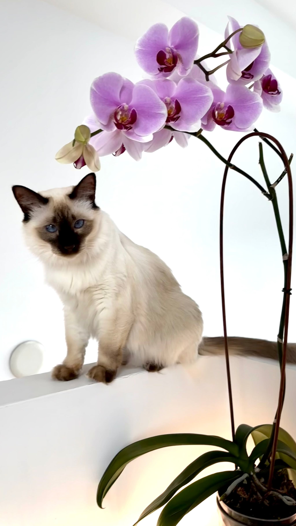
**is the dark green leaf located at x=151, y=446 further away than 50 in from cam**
No.

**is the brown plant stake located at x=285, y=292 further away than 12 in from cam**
Yes.

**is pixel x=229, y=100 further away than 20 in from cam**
Yes.

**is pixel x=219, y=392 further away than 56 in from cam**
No.

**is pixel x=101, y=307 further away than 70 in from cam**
No.

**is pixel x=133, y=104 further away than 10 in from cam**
Yes.

